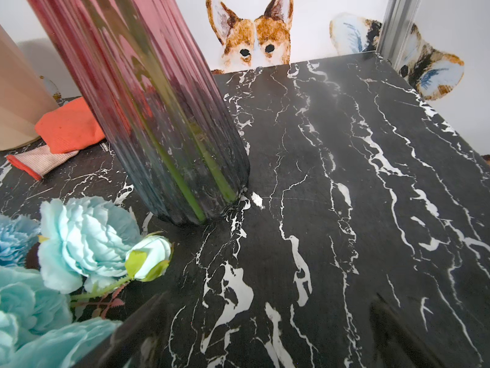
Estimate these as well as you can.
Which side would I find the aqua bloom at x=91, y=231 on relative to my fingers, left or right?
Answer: Easy: left.
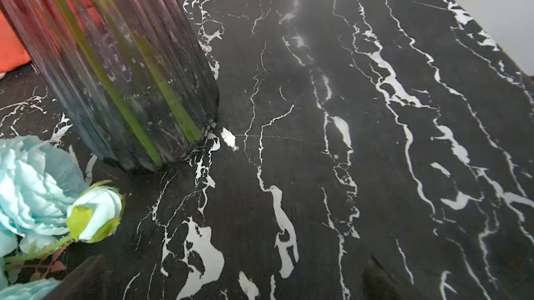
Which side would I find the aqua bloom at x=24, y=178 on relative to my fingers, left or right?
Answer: Easy: left.
